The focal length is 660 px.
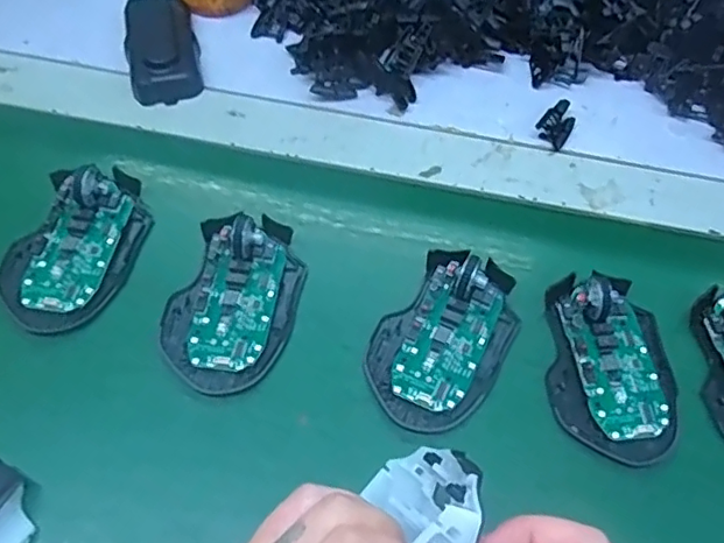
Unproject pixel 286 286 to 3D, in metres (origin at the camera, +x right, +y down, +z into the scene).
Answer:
(-0.047, 0.009, 0.418)

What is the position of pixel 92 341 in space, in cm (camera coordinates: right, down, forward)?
(-15.9, 4.2, 40.0)

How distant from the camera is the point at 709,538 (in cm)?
33.9

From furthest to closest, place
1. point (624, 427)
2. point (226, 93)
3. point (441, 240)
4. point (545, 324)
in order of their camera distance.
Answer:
point (226, 93) → point (441, 240) → point (545, 324) → point (624, 427)

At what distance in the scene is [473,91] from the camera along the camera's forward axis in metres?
0.51

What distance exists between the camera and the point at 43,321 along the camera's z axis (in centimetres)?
40.4

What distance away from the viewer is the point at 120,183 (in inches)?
17.76

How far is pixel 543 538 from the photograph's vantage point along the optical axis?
263mm

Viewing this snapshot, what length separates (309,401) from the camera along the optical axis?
0.38 meters

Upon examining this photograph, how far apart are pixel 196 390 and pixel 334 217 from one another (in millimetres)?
146

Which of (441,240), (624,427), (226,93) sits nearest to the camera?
(624,427)

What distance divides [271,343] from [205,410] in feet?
0.17

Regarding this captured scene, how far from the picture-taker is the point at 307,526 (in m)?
0.27

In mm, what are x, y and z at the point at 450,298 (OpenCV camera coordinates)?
(55, 17, 403)

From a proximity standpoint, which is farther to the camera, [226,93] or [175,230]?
[226,93]

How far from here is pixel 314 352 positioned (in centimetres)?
39.6

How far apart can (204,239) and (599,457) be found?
272 millimetres

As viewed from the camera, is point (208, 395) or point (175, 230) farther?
point (175, 230)

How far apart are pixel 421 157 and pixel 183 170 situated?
0.553 feet

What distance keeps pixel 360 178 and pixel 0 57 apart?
0.30 metres

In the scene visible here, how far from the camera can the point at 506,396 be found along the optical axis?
38.0 centimetres

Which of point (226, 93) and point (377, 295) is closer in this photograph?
point (377, 295)

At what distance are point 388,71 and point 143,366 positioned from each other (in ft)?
0.93
